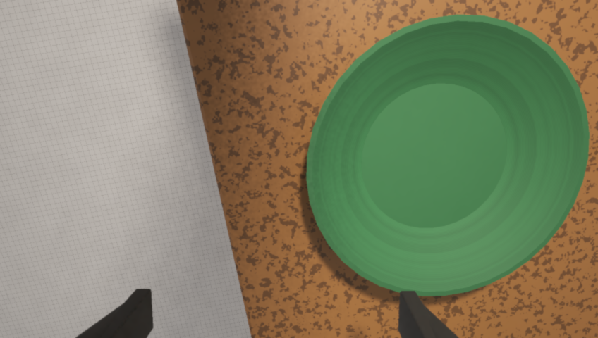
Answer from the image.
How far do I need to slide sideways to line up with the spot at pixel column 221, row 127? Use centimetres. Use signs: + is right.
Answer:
-3.4
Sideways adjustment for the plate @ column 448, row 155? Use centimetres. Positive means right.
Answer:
+9.6
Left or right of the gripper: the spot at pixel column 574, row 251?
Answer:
right
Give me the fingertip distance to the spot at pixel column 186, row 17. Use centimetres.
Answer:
15.0
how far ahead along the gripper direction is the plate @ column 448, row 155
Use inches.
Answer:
3.1
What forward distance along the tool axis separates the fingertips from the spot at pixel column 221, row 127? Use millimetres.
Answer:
70
